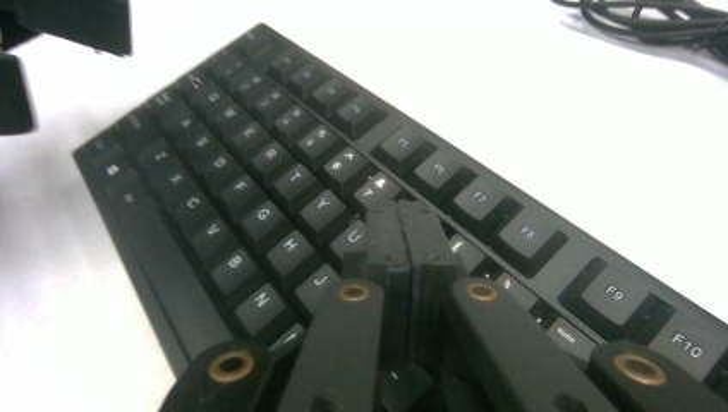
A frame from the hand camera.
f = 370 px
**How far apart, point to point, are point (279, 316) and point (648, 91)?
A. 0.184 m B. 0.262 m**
A.

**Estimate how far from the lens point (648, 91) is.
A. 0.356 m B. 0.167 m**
B.

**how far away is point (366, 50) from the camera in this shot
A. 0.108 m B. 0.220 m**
B.

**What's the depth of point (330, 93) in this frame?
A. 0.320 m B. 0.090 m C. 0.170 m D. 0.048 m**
C.

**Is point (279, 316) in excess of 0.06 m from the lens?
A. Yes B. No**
A.

